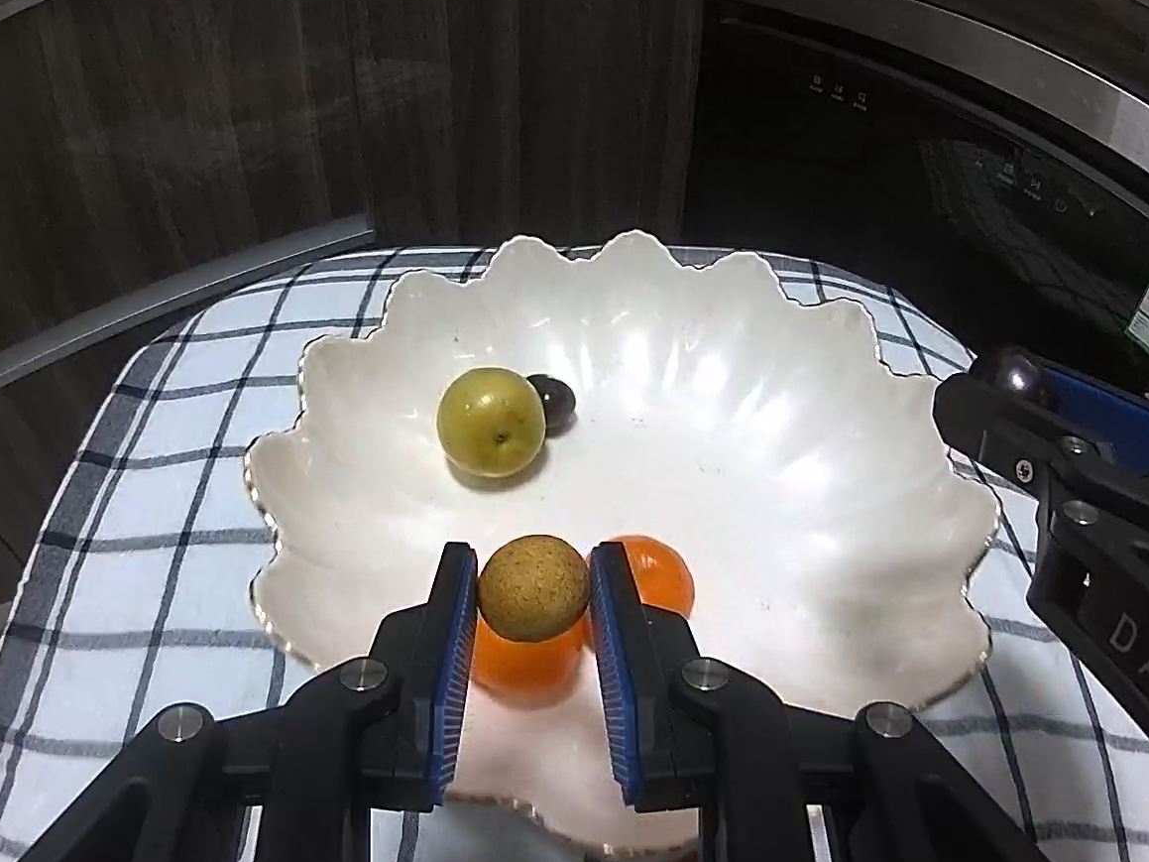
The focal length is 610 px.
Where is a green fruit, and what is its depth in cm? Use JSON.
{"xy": [491, 421], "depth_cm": 25.4}
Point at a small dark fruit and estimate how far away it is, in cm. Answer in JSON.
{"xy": [550, 399], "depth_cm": 28.7}
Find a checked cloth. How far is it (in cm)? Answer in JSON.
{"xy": [143, 525], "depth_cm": 25.6}
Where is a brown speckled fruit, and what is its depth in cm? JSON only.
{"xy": [533, 586], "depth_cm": 11.3}
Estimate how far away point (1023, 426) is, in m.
0.101
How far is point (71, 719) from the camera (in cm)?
17.9
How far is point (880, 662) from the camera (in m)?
0.182
